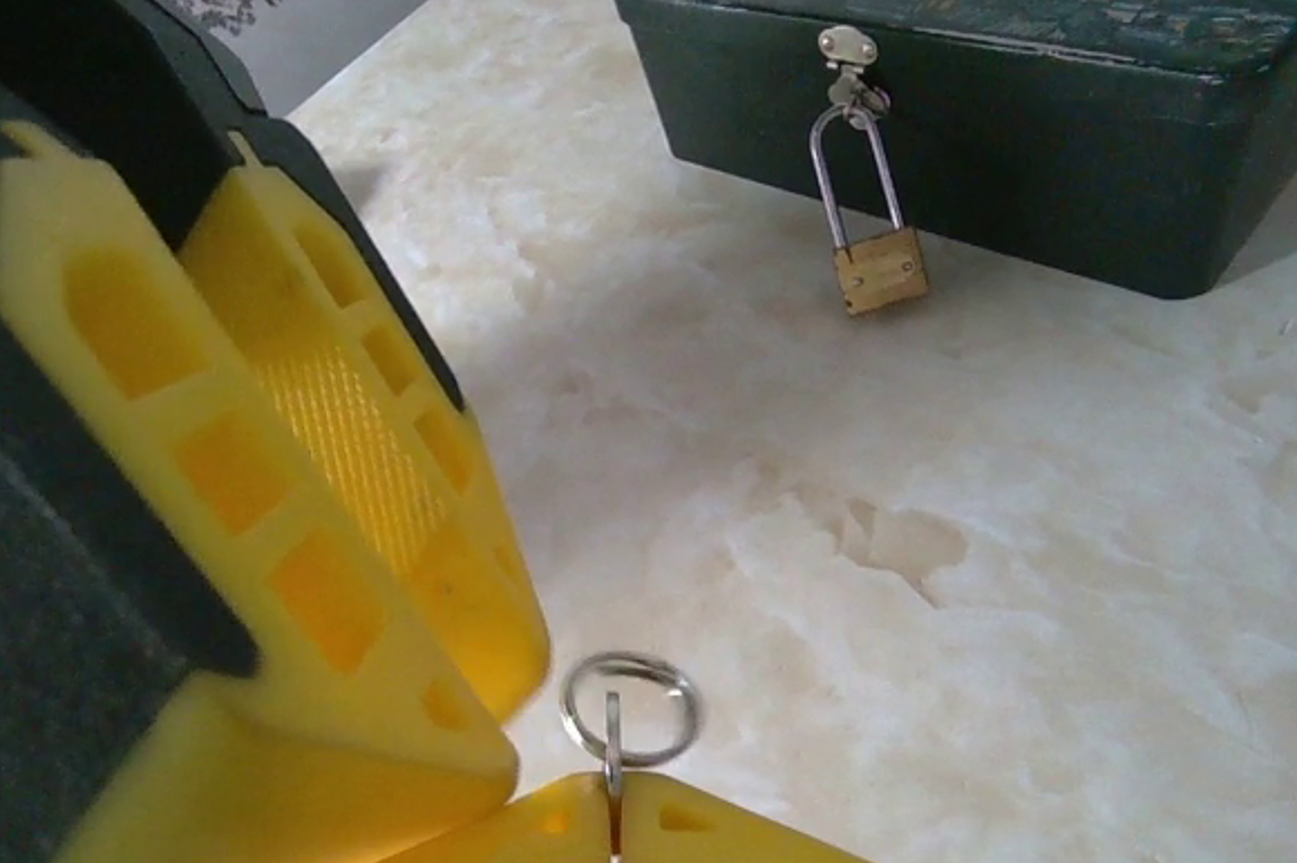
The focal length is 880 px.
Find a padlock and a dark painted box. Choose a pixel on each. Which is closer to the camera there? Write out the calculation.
Padlock: at (879, 269), depth ~ 31.4 cm
Dark painted box: at (1103, 117), depth ~ 25.2 cm
Depths: 25.2 < 31.4
Answer: dark painted box
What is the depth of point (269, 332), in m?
0.08
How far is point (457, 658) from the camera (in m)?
0.09
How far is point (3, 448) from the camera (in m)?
0.04
